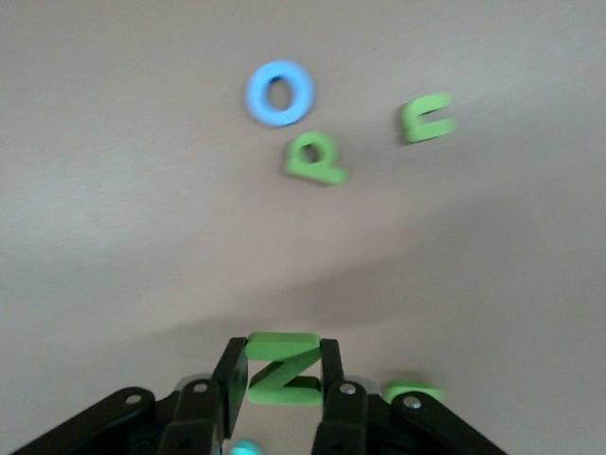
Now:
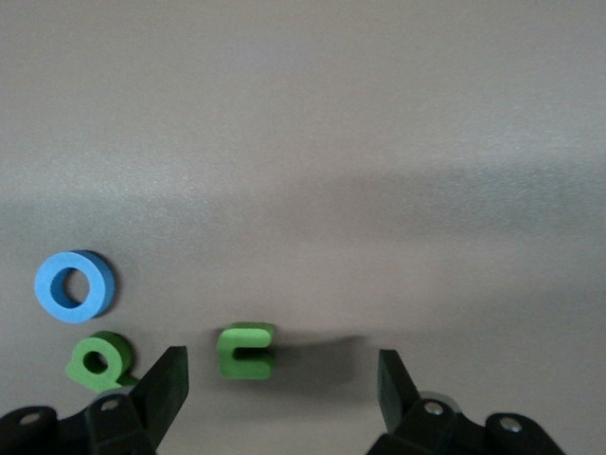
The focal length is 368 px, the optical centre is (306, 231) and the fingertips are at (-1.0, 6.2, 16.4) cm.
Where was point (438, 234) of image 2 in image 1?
out of view
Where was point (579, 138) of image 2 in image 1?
out of view
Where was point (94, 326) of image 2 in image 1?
[298, 129]
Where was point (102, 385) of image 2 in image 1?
[321, 171]
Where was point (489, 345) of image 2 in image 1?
out of view
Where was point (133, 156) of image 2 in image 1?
out of view
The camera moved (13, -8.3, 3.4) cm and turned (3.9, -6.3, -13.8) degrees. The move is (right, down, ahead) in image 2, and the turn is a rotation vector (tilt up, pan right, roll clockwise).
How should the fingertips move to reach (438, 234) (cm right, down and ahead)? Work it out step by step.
Match in image 1: out of view, so can't triangulate
Depth ≈ 15.9 cm
Right of the camera = (x - centre x) × depth / focal length = (438 - 306) × 15.9 / 368 = 5.7 cm
Down from the camera = (y - centre y) × depth / focal length = (234 - 231) × 15.9 / 368 = 0.1 cm
From the fingertips = (right, down, depth) - fingertips = (5.7, 0.1, 15.9) - (-1.0, 6.2, 16.4) = (6.7, -6.1, -0.5) cm
Is that point where the fingertips would close? no
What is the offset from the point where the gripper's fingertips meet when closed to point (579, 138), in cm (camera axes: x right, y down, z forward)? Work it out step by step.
Match in image 1: out of view, so can't triangulate
Depth ≈ 15.3 cm
Right of the camera ≈ 11.5 cm
Down from the camera ≈ -3.9 cm
From the fingertips = (right, down, depth) - fingertips = (11.5, -3.9, 15.3) - (-1.0, 6.2, 16.4) = (12.5, -10.1, -1.1) cm
Is that point where the fingertips would close? no
